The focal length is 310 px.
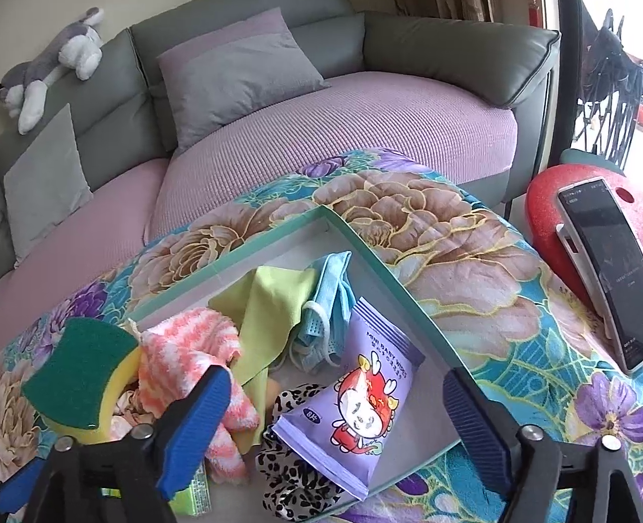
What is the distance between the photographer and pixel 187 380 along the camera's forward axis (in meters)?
0.145

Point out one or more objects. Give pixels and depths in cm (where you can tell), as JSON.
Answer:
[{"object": "blue face mask", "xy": [323, 310], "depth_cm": 19.9}, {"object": "purple wipes pack", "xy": [358, 411], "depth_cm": 13.5}, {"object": "yellow-green cloth", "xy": [274, 310], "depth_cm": 21.0}, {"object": "propped phone", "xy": [613, 271]}]

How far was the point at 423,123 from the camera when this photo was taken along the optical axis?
0.504m

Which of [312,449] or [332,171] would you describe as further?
[332,171]

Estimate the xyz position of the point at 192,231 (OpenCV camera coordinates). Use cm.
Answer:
(-17.8, -4.3, 39.6)

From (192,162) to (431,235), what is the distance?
519mm

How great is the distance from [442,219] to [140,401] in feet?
1.016

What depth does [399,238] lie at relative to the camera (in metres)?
0.268

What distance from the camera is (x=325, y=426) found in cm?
12.8

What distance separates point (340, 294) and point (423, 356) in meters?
0.072

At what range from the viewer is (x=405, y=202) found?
0.304 m

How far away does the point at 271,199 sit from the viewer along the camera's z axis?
1.266 feet

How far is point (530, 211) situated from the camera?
276 mm

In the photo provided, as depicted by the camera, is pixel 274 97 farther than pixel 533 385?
Yes

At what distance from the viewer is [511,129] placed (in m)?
0.547

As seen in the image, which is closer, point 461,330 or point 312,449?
point 312,449

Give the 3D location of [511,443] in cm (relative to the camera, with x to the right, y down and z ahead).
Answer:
(4.9, 4.6, 5.8)

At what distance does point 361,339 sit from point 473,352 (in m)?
0.080
